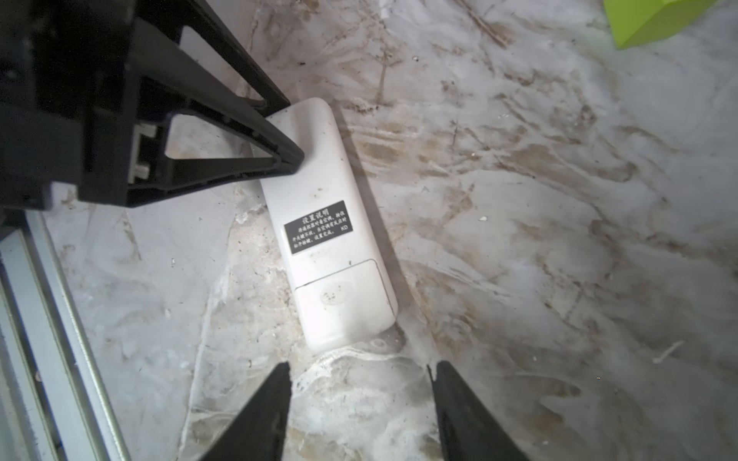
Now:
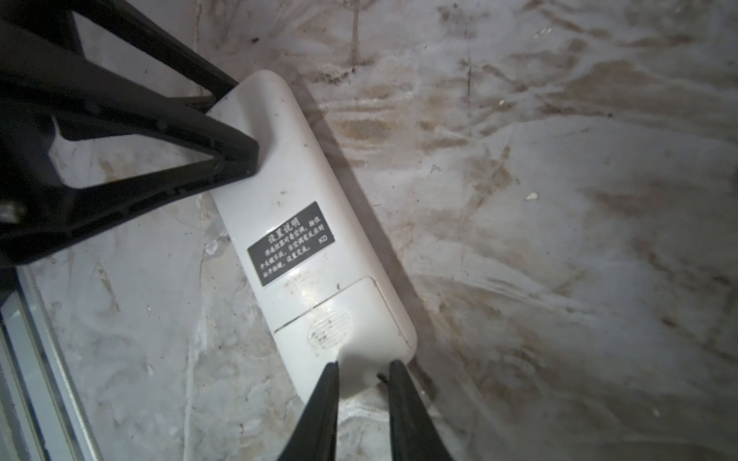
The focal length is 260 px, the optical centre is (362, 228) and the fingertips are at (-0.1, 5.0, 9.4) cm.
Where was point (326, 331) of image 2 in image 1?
[335, 293]
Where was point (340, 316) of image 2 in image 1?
[347, 284]
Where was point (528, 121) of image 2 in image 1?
[487, 170]
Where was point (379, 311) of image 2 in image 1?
[376, 284]
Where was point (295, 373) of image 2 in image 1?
[306, 322]
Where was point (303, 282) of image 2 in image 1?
[324, 256]
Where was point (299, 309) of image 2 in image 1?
[318, 274]
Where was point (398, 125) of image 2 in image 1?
[404, 154]
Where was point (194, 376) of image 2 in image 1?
[211, 320]
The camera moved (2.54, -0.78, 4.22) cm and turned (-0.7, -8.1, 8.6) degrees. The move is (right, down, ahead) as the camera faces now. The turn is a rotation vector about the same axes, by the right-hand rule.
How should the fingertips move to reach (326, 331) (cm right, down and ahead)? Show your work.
Match in image 1: (335, 293)
Lens distortion: small
With the camera's turn undone = (335, 293) rotated by (0.7, 8.1, -8.6) degrees = (381, 290)
Parallax in x = 381 - 326 = 55 px
Pixels from centre = 381 - 362 = 19 px
Depth = (focal length * move right - pixels from centre * move ahead) / parallax = (260 * 2.54 - 19 * 4.22) / 55 = (660.4 - 80.18) / 55 = 580.22 / 55 = 10.5 cm
Right of the camera ~ -1.5 cm
Down from the camera ~ 3.9 cm
Offset = (right, down, depth) - fingertips = (-1.5, 3.9, 10.5) - (-0.1, 5.0, 9.4) = (-1.4, -1.1, 1.1) cm
Between the fingers? maybe
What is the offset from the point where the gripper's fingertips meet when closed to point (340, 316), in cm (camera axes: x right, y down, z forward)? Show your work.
Match in image 1: (347, 284)
Lens distortion: small
With the camera's turn undone = (347, 284) rotated by (0.7, 8.1, -8.6) degrees = (392, 280)
Parallax in x = 392 - 340 = 52 px
Pixels from centre = 392 - 362 = 30 px
Depth = (focal length * move right - pixels from centre * move ahead) / parallax = (260 * 2.54 - 30 * 4.22) / 52 = (660.4 - 126.6) / 52 = 533.8 / 52 = 10.3 cm
Right of the camera ~ -0.9 cm
Down from the camera ~ 3.3 cm
Offset = (right, down, depth) - fingertips = (-0.9, 3.3, 10.3) - (-0.1, 5.0, 9.4) = (-0.8, -1.7, 0.9) cm
Between the fingers? maybe
